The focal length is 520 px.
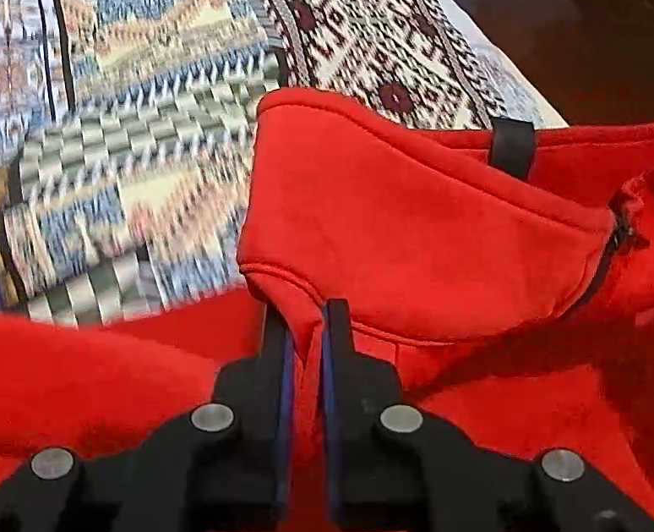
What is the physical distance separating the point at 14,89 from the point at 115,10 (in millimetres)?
122

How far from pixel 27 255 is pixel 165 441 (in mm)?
217

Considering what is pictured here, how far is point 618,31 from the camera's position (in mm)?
1622

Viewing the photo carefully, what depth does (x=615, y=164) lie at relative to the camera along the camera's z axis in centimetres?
19.6

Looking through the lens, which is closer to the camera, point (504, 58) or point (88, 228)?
point (88, 228)

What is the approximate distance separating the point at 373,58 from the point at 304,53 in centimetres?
7.4

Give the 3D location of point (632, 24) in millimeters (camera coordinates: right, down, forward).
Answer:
(1175, -857, 1554)

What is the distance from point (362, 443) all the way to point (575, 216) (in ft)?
0.413

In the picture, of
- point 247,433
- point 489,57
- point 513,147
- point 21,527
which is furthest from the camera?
point 489,57

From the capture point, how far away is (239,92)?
357 millimetres

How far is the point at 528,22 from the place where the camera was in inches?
61.67

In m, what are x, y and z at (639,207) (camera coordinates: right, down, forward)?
(0.134, -0.020, 0.193)

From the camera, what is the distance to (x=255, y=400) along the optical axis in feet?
0.304

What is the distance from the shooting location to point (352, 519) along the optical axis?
7.7 centimetres

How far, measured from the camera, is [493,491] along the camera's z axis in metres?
0.068

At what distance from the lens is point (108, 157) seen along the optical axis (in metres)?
0.274

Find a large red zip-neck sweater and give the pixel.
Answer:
(417,224)

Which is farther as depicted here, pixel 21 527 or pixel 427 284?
pixel 427 284

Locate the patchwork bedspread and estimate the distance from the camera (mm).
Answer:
[38,38], 344 mm
